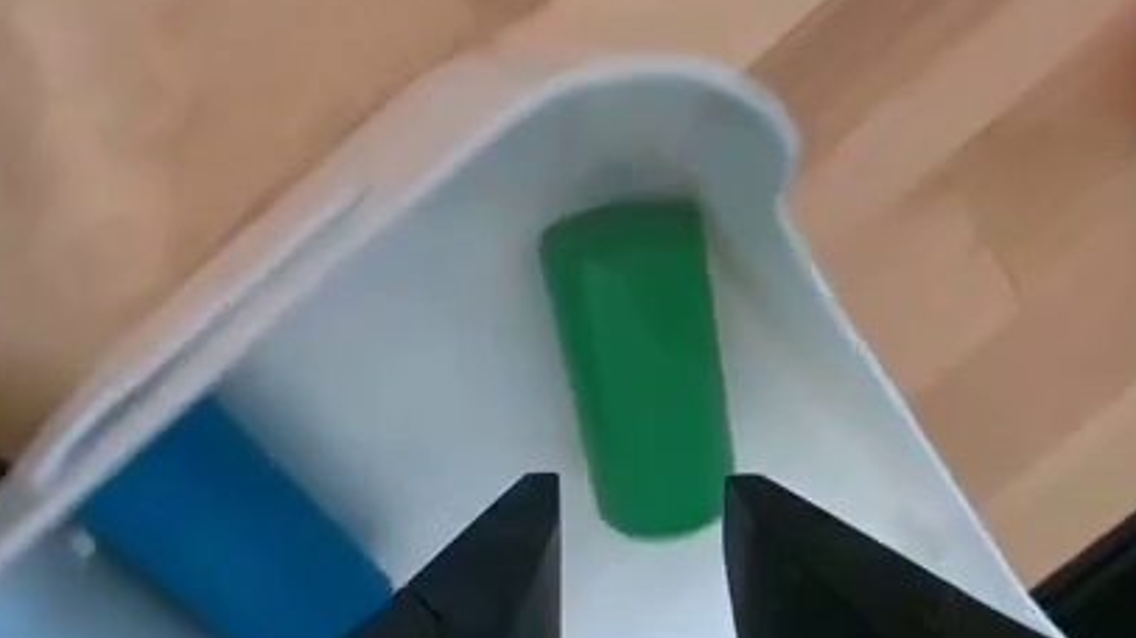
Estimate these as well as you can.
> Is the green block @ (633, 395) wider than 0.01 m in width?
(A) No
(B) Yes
B
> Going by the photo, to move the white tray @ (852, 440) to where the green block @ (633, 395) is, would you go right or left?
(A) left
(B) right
A
